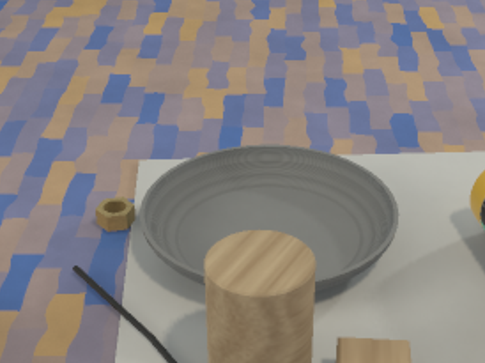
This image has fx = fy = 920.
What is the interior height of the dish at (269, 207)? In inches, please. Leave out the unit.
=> 0.7
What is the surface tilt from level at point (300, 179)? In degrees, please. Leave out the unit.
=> 32
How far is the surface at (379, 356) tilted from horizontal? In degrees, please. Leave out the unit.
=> 0
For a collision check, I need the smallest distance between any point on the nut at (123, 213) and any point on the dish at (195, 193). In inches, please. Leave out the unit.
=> 0.5
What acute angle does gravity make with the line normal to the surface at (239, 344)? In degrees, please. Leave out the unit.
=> 90
